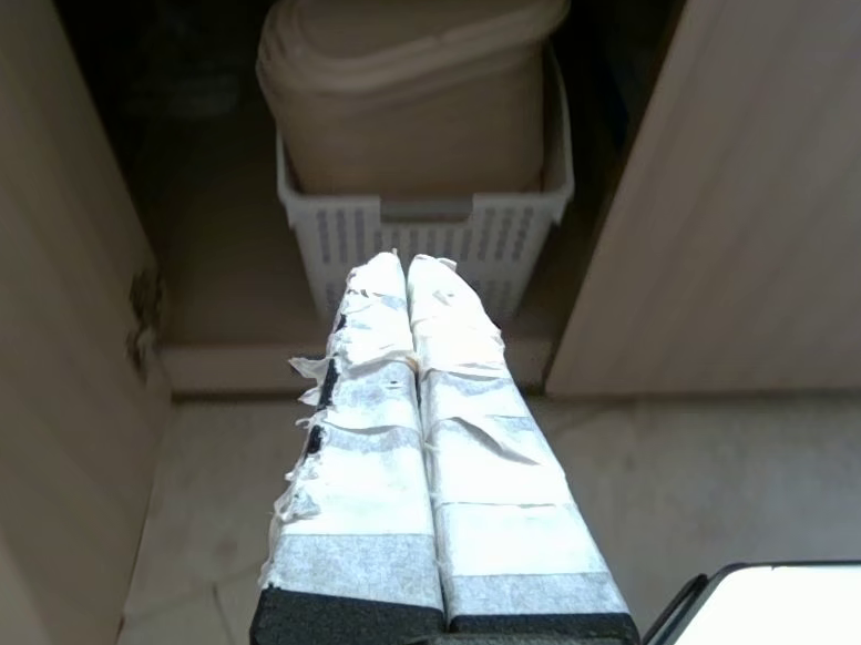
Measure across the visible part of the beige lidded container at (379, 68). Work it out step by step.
True size ≈ 22.7 cm
Endpoints: (258, 68), (541, 68)
Size in the image = 541 − 258 = 283 px
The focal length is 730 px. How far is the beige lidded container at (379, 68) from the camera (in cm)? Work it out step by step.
Distance from the camera = focal length × true size / size in the image = 730 × 22.7 / 283 = 58.6 cm
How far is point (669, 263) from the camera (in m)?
0.578
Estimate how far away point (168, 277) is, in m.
0.820
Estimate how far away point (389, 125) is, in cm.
58.4
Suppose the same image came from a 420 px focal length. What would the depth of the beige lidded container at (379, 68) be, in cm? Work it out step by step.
Distance from the camera = focal length × true size / size in the image = 420 × 22.7 / 283 = 33.7 cm
